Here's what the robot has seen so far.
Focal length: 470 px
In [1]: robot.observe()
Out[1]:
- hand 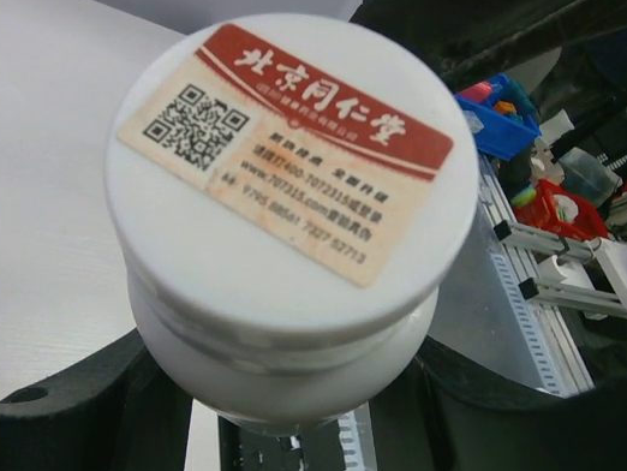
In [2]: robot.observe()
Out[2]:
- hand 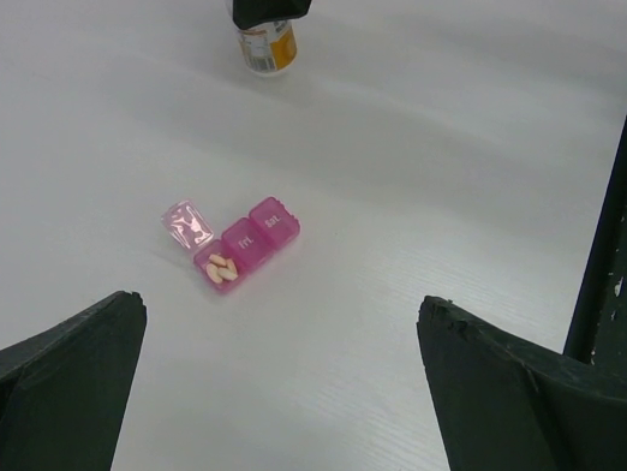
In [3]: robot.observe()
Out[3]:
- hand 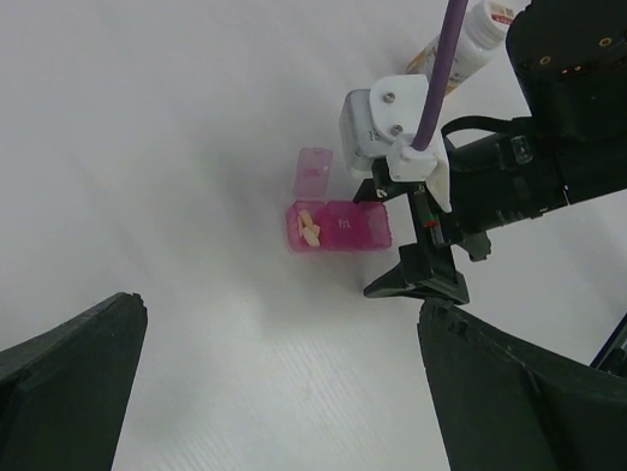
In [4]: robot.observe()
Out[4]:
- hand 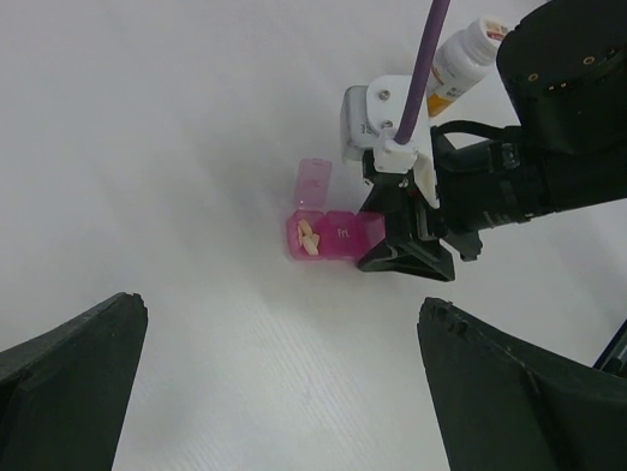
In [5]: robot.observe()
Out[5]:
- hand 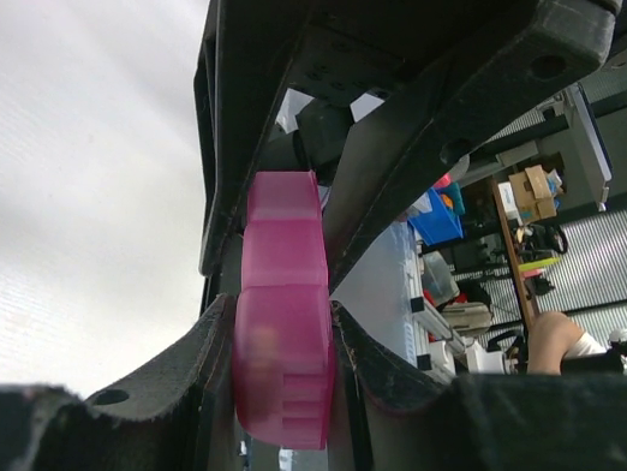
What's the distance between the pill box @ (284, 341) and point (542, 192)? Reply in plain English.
They're about 341.5 centimetres apart.

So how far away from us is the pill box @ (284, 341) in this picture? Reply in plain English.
About 10.7 centimetres from the camera.

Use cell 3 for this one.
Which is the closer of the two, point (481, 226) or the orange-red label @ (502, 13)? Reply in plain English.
Point (481, 226) is the nearer one.

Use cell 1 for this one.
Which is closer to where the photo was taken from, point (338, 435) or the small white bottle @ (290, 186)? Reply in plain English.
The small white bottle @ (290, 186), I think.

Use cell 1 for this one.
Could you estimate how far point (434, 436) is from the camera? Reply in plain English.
About 7.6 centimetres.

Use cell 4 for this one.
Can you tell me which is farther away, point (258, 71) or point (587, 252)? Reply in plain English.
Point (587, 252) is deeper.

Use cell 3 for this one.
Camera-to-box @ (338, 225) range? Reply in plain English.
Roughly 37.4 centimetres from the viewpoint.

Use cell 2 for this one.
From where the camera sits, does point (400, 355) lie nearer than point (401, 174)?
yep

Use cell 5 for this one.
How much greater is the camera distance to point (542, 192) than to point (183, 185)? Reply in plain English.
271.9 centimetres farther.

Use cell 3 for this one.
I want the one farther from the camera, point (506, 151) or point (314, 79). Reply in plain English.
Point (314, 79), it's more distant.

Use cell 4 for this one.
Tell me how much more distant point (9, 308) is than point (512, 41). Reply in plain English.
Something like 3.7 centimetres.

